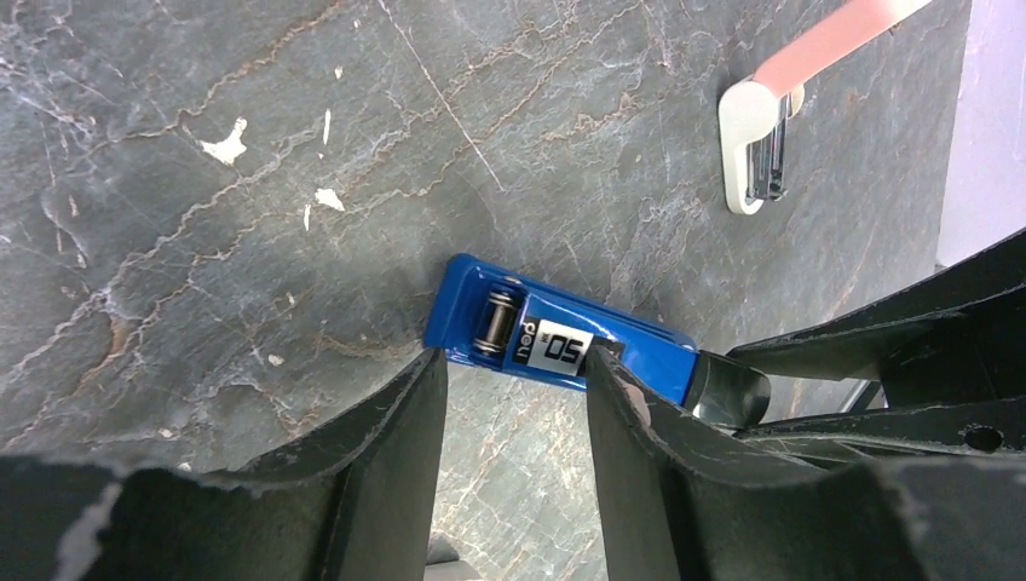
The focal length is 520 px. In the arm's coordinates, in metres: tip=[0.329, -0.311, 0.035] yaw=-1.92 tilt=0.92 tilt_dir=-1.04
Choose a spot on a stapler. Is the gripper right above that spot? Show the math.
Stapler: at (511, 326)
Spot straight below the gripper: (512, 356)
Error right in the image ≈ 0.004 m
Error up in the image ≈ 0.008 m
Image right, in the arm's axes = (cos(yaw), sin(yaw)) = (cos(-1.92), sin(-1.92)) = (-0.342, -0.940)
Image up, in the arm's axes = (-sin(yaw), cos(yaw)) = (0.940, -0.342)
Move = error right × image right + error up × image up = 0.004 × (-0.342, -0.940) + 0.008 × (0.940, -0.342) = (0.006, -0.006) m
Target = tip + move = (0.329, -0.311) + (0.006, -0.006) = (0.335, -0.317) m
Distance to move = √(0.006² + (-0.006)²) = 0.008 m
Lined up (within 0.02 m)? 0.008 < 0.02, so yes
